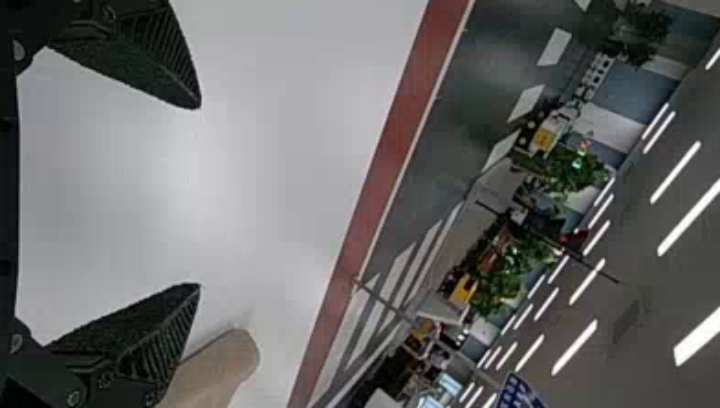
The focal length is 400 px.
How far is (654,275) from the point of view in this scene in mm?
5091

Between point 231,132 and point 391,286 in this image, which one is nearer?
point 231,132

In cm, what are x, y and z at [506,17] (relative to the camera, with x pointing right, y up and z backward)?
(129.6, 165.9, -348.9)

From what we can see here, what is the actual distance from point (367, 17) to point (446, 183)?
451.6 cm

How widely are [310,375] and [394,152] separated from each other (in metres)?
2.624

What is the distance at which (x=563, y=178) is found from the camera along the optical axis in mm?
8164

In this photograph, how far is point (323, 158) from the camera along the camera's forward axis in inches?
17.35

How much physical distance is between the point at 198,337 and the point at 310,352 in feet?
11.728

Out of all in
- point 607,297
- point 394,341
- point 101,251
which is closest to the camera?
point 101,251

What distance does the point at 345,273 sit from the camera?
11.205 ft

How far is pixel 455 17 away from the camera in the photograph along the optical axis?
2597 mm

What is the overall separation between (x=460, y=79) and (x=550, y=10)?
234.3 cm

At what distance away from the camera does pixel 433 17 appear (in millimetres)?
2335

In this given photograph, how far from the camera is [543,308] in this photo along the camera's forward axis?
855.4cm

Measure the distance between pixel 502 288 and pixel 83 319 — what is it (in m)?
10.005

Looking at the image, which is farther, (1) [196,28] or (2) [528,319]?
(2) [528,319]

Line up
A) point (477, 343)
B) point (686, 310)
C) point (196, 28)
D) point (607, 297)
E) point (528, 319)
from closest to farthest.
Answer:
1. point (196, 28)
2. point (686, 310)
3. point (607, 297)
4. point (528, 319)
5. point (477, 343)

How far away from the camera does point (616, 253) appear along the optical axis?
7.044 meters

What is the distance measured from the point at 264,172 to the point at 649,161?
10892mm

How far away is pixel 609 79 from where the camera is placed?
12.142 meters

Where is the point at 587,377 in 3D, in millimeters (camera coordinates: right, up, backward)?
(2886, -2214, -5108)

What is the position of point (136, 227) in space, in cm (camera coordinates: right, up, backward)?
(-15.8, -1.7, -27.6)

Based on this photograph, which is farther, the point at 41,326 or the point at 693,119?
the point at 693,119
